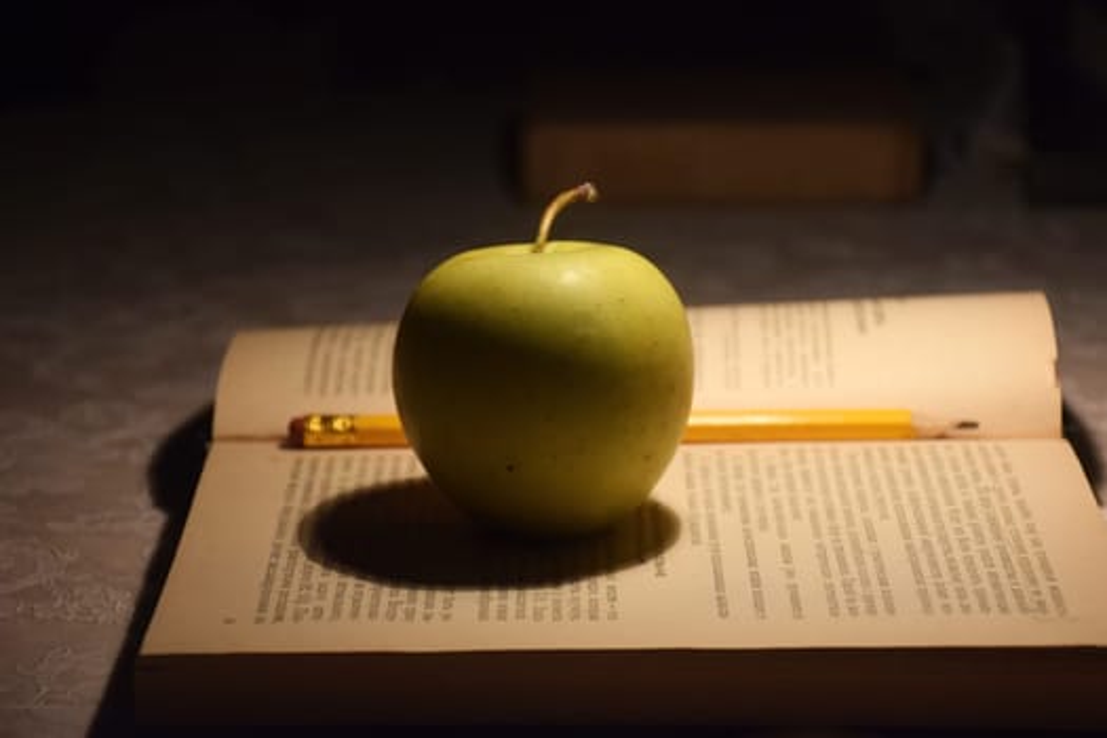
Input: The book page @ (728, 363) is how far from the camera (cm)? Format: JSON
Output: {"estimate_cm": 72.4}
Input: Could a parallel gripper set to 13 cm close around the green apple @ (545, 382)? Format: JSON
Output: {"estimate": true}
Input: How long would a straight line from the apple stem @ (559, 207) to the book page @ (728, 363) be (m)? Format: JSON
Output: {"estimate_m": 0.106}
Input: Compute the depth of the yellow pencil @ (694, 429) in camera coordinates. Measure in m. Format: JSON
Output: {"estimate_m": 0.689}
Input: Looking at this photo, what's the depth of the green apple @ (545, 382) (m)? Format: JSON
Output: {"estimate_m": 0.608}
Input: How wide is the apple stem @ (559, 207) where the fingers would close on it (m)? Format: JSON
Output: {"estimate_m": 0.003}
